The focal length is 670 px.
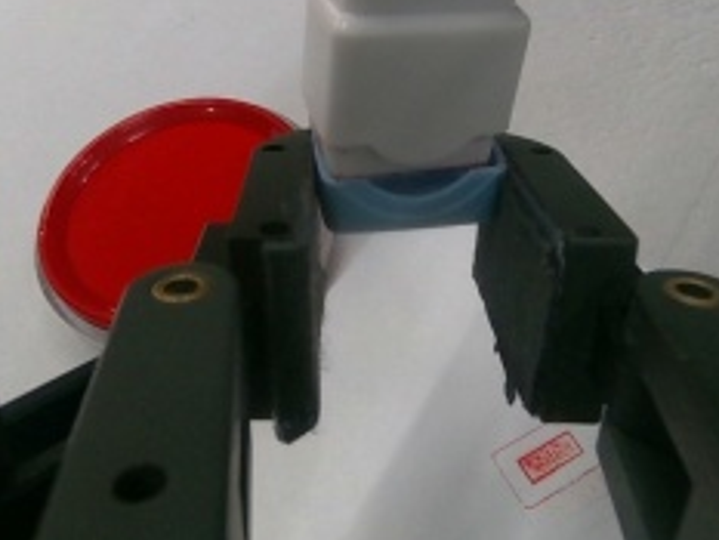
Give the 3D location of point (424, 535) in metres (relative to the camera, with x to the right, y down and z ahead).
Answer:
(0.013, 0.055, 0.140)

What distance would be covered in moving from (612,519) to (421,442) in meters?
0.04

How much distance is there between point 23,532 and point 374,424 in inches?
3.86

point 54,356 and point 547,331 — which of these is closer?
point 547,331

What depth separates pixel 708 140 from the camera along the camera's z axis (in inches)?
7.31

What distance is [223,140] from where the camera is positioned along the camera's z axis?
0.19 meters

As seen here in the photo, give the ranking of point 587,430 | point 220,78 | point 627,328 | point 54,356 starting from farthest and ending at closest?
point 220,78, point 54,356, point 587,430, point 627,328

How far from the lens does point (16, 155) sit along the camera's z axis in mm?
215

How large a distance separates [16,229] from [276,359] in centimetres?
15.1

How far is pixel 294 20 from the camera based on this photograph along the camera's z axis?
235mm

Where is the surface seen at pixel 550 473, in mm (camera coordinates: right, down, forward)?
(41, 43, 144)

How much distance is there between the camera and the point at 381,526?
0.14 m

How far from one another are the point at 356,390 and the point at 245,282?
0.276 feet

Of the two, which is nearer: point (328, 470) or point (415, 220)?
point (415, 220)

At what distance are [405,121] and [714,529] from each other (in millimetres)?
55

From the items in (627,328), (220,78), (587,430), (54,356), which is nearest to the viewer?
(627,328)

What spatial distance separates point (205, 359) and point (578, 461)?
105mm

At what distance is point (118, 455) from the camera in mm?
55

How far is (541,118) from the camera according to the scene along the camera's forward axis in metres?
0.20

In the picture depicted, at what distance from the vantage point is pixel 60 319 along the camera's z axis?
180 mm

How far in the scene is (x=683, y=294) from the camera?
0.08 metres

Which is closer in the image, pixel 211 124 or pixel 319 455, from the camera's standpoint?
pixel 319 455

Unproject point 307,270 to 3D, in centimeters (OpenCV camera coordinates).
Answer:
(-0.6, 0.0, 8.0)
